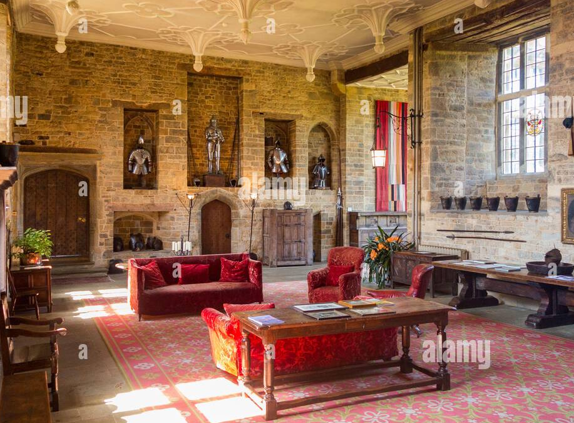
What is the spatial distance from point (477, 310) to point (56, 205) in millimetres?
9010

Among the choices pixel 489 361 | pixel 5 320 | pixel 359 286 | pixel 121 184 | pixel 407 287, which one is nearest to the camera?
pixel 5 320

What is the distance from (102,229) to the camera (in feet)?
37.6

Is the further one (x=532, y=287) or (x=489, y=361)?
(x=532, y=287)

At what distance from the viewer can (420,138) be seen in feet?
33.3

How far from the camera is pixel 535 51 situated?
9682 millimetres

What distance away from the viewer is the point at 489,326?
6.81m

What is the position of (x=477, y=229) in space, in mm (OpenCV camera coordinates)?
(3281, 317, 8944)

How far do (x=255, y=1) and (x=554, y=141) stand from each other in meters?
5.58

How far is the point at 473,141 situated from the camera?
10.3 meters

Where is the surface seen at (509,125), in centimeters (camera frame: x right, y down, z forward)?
(434, -167, 1016)

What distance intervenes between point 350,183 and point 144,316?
339 inches

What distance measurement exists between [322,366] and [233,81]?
34.2ft

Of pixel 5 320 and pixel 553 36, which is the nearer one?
pixel 5 320

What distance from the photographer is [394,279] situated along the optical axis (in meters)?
9.47

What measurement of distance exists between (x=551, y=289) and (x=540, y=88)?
4.40 meters

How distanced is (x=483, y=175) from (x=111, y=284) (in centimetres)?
771

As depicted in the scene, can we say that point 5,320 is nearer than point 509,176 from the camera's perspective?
Yes

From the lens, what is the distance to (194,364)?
5088 mm

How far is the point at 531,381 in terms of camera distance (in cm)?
461

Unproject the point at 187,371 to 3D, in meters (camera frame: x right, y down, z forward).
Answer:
(-0.96, 1.54, 4.86)

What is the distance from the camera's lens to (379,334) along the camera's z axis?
195 inches

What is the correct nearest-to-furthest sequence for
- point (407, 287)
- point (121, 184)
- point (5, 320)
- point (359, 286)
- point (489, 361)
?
point (5, 320) → point (489, 361) → point (359, 286) → point (407, 287) → point (121, 184)
